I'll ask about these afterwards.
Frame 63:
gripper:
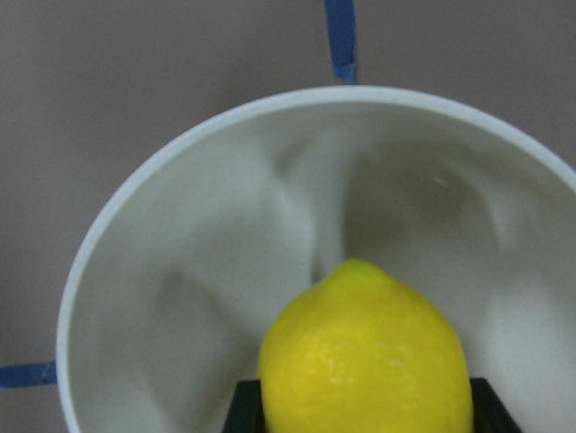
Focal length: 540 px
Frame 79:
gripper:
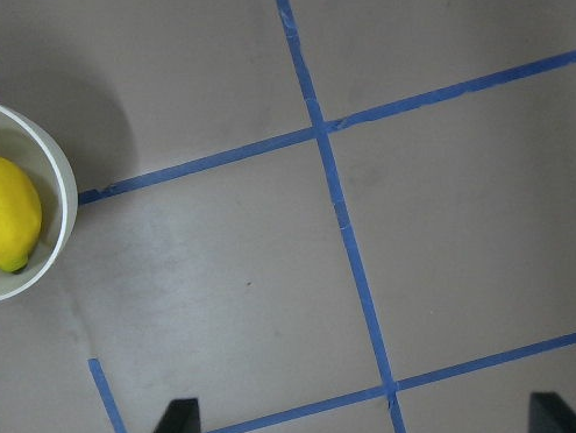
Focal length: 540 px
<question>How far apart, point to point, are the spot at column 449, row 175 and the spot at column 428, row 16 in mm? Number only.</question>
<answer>127</answer>
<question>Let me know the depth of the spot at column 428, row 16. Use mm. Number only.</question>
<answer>418</answer>
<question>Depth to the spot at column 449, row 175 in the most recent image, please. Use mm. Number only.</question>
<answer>442</answer>
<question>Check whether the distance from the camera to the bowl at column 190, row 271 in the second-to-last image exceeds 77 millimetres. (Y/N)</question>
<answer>Y.</answer>
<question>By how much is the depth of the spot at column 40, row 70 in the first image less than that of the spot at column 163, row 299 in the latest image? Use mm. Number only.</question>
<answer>275</answer>
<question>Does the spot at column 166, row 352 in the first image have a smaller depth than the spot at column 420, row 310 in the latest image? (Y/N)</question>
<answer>Y.</answer>
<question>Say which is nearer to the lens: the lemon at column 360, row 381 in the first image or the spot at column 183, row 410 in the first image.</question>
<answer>lemon at column 360, row 381 in the first image</answer>
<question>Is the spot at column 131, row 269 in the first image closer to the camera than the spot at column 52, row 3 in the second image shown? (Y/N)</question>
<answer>Y.</answer>
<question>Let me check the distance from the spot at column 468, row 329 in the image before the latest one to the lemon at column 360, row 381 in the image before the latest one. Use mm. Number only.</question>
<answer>88</answer>
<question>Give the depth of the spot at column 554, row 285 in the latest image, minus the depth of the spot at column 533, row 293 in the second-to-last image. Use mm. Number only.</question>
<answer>265</answer>
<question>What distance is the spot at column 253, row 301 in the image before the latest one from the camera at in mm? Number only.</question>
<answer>199</answer>
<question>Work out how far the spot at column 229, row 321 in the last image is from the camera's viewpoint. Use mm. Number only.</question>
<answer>476</answer>
